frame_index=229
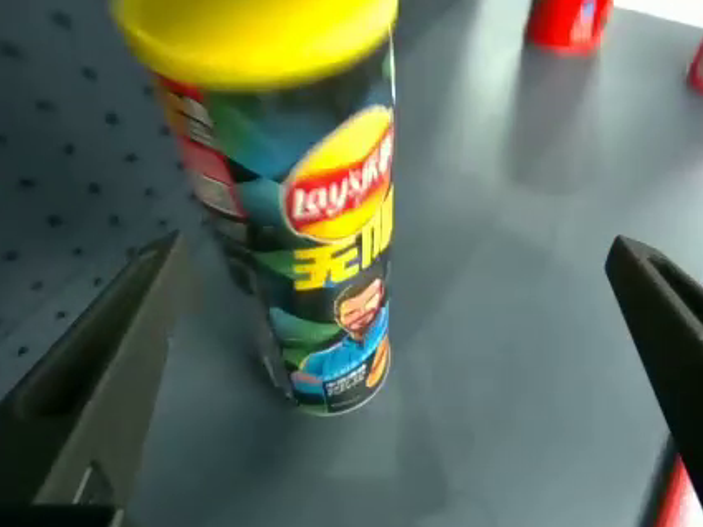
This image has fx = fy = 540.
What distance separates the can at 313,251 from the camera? 0.174 metres.
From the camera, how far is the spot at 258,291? 0.200 metres.
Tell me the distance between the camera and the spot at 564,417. 0.270 metres.
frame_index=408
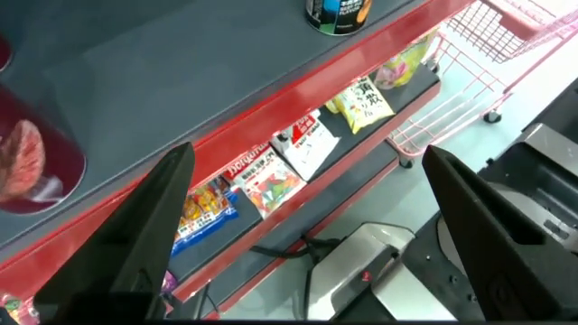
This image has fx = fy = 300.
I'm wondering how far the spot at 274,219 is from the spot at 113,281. 0.605 metres.
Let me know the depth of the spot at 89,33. 0.290 metres.
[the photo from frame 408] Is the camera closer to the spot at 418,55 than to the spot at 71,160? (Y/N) N.
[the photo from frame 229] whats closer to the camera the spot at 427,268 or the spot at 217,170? The spot at 217,170.
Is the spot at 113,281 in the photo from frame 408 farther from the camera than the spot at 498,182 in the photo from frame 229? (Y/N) N.
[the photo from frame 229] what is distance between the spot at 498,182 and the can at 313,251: 0.245 metres.
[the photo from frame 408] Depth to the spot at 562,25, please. 0.707 metres.
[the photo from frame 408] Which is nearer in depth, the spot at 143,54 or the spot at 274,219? The spot at 143,54.
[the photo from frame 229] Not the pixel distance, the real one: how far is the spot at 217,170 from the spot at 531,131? 0.325 metres.
